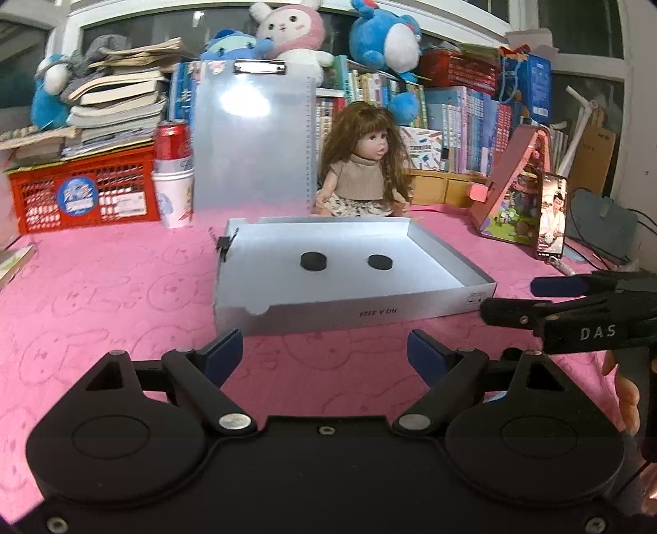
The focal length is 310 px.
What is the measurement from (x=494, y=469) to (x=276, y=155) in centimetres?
54.2

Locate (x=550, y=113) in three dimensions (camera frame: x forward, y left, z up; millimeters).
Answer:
(666, -681, 442)

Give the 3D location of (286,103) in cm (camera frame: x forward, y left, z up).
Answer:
(50.9, 7.4, 28.4)

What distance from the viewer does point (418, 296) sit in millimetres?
284

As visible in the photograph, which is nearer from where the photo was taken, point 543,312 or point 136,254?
point 543,312

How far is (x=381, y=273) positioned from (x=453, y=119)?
1.630 ft

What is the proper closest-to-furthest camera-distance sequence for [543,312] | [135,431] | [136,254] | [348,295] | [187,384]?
[135,431], [187,384], [543,312], [348,295], [136,254]

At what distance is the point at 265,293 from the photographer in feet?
1.047

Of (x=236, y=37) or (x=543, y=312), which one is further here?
(x=236, y=37)

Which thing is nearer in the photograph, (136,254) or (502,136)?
(136,254)

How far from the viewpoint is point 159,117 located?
43.9cm

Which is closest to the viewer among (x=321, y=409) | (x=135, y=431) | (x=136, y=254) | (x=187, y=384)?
(x=135, y=431)

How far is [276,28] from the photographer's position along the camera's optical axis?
0.535 m

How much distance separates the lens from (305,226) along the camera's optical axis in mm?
464

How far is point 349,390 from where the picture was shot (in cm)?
21.7

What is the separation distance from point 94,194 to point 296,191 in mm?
401

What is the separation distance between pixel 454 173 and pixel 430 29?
0.452 m

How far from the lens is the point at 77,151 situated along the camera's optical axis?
394 millimetres

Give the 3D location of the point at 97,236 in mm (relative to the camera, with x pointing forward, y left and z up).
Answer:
(429, 403, 39)

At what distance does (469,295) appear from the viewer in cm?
30.4

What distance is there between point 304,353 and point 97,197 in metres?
0.514

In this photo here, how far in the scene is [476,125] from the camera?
2.242 ft

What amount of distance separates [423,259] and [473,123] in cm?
49.2
